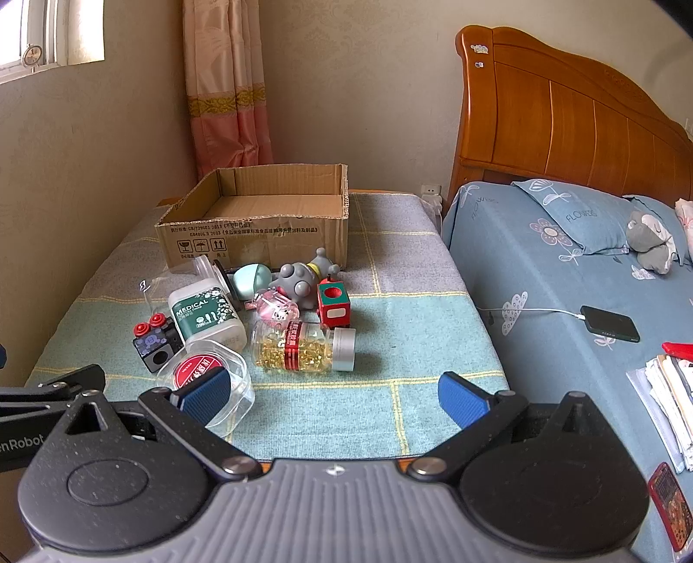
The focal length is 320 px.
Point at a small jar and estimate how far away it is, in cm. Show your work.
Location: (302, 347)
Edges: (251, 342), (354, 350)
Size in the image = √((354 − 251)² + (350 − 342)²) = 103 px
True size ≈ 9.4 cm
Depth = focal length × true size / size in the image = 320 × 9.4 / 103 = 29.2 cm
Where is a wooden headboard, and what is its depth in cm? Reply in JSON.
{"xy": [542, 112], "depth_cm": 85.3}
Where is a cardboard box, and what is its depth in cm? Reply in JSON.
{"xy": [273, 202], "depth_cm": 56.4}
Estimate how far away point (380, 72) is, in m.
0.95
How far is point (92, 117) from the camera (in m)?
0.40
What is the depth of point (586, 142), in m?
0.88
